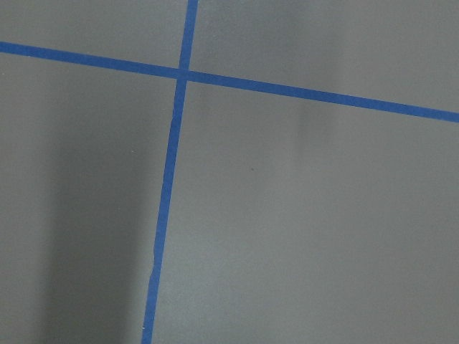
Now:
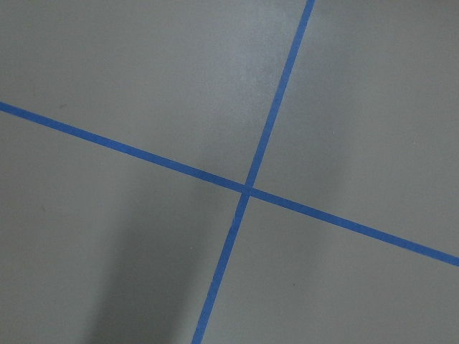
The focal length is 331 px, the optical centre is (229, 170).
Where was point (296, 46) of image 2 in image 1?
out of view
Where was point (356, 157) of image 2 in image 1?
[304, 12]
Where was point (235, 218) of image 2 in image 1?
[175, 109]
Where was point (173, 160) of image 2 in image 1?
[88, 54]
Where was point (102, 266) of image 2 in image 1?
[38, 189]
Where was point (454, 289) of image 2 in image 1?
[424, 143]
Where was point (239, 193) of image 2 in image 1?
[174, 80]
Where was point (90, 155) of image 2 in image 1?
out of view
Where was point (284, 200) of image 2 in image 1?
[227, 78]
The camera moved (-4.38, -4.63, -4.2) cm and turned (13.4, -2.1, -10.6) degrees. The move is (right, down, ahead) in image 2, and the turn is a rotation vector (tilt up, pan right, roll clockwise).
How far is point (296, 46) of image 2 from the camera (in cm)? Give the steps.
In image 1: out of view, so can't triangulate
Depth by eye ≈ 42.8 cm
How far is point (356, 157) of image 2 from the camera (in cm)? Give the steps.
In image 1: (304, 12)
Lens distortion: small
Without the rotation = (304, 12) rotated by (-13.4, 2.1, 10.6) degrees = (330, 114)
Parallax in y = 114 − 157 = -43 px
Pixels from centre = 114 − 170 = -56 px
Depth = (focal length × move down − pixels from centre × move ahead) ÷ parallax = (331 × (-4.63) − (-56) × (-4.2)) ÷ (-43) = (-1532.53 − 235.2) ÷ (-43) = -1767.73 ÷ (-43) = 41.1 cm
